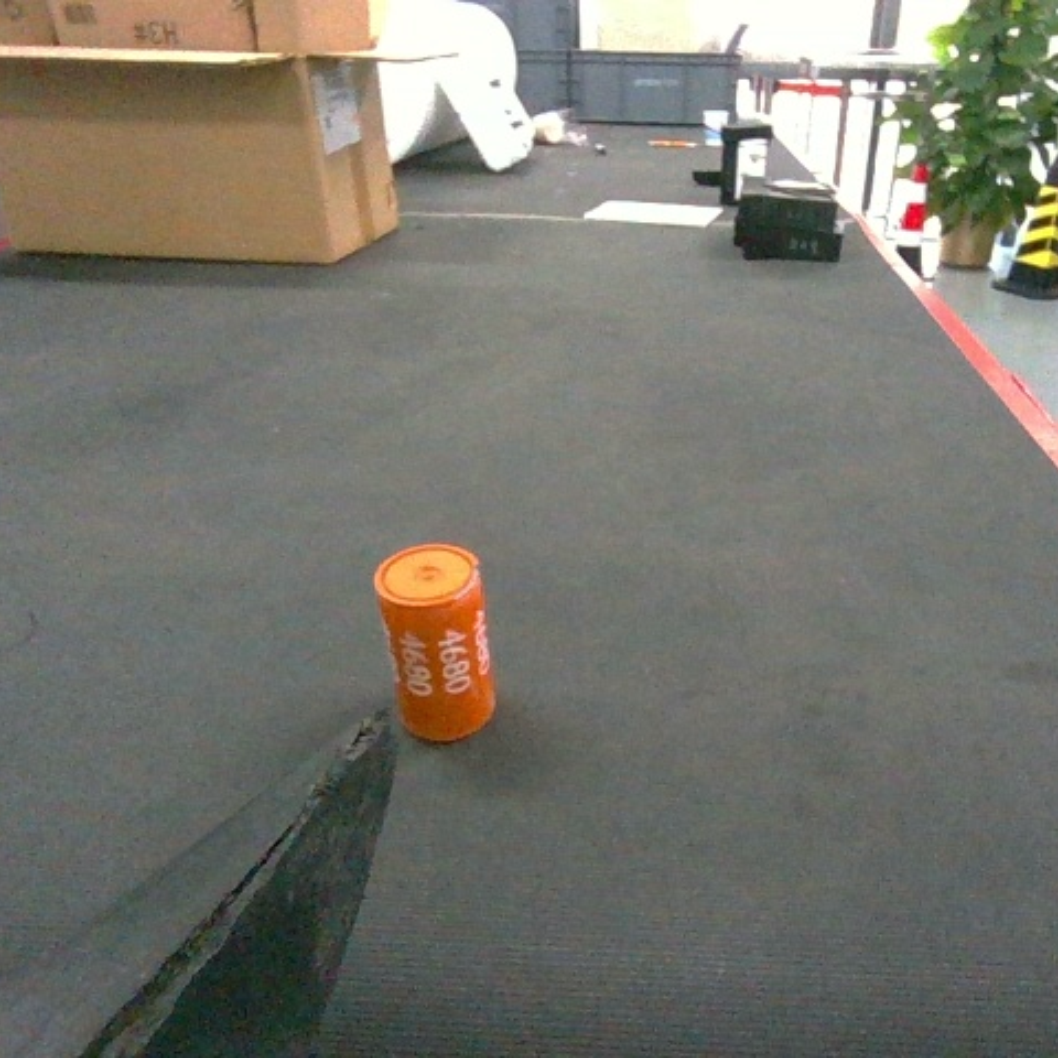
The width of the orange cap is 0.041 metres.
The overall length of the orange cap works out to 0.092 metres.
